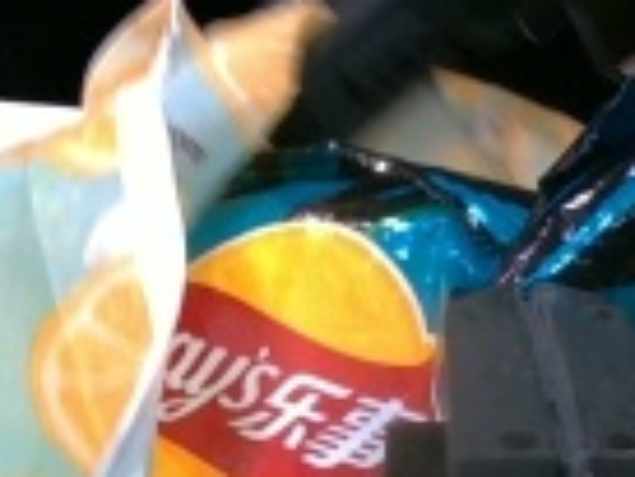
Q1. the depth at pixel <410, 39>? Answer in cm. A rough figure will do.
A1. Approximately 20 cm.

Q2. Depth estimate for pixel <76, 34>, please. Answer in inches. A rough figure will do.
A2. Approximately 56 in.

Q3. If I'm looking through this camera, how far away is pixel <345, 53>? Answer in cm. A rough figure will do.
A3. Approximately 20 cm.

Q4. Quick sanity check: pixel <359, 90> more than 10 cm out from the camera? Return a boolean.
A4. True

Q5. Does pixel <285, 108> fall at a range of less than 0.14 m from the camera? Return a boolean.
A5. False

